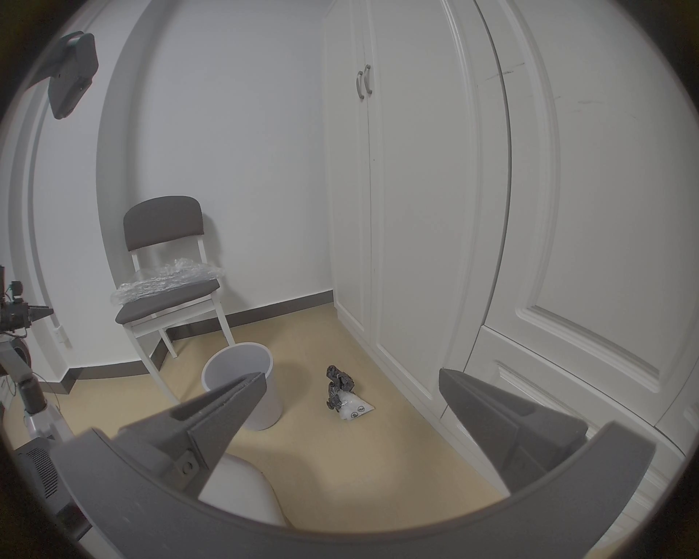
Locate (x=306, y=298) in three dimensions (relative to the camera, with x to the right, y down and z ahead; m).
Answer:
(-0.285, 0.119, 1.247)

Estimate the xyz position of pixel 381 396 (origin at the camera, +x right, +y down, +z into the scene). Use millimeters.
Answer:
(123, 437, 639)

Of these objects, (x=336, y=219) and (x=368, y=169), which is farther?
(x=336, y=219)

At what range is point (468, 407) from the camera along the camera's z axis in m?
0.06

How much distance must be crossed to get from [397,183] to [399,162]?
5.3cm

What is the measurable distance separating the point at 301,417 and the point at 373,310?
0.47 m

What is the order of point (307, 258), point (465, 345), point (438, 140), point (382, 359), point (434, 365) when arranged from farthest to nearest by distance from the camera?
1. point (307, 258)
2. point (382, 359)
3. point (434, 365)
4. point (465, 345)
5. point (438, 140)

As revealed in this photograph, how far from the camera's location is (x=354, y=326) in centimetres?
88.5

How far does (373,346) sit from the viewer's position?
0.75m

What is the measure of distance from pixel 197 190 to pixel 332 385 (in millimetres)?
1098

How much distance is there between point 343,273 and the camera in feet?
2.89

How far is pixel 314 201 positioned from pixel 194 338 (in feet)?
3.66

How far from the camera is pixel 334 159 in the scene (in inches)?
27.84

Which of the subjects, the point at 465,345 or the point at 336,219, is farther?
the point at 336,219

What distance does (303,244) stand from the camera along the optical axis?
111.1 centimetres

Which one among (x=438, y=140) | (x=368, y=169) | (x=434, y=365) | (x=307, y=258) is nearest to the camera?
(x=438, y=140)

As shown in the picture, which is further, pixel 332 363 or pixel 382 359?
pixel 332 363

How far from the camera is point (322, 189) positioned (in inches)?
41.22

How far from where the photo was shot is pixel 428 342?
18.04 inches

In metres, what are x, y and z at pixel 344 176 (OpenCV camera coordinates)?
(-0.019, -0.402, 0.664)

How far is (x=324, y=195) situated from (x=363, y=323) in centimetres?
77.4

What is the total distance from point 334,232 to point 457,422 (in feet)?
2.80

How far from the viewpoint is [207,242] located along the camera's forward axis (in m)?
0.85
